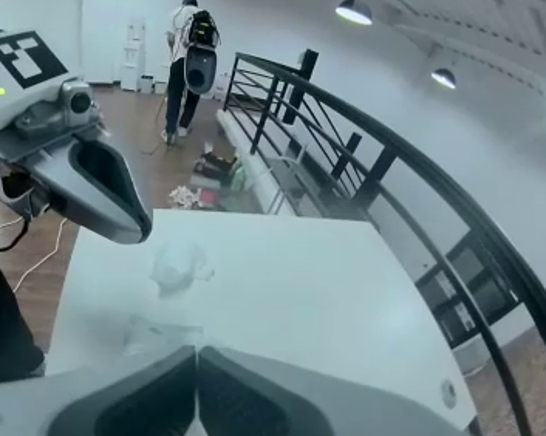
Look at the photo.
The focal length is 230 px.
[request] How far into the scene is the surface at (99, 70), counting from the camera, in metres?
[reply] Its depth is about 2.935 m.
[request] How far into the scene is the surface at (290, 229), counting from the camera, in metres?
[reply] Its depth is about 0.592 m.
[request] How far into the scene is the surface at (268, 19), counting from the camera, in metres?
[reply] Its depth is about 3.689 m.
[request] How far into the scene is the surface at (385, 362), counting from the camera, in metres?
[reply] Its depth is about 0.413 m.
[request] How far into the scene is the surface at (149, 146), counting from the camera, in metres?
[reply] Its depth is about 2.152 m.
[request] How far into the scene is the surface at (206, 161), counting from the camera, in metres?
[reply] Its depth is about 1.969 m.
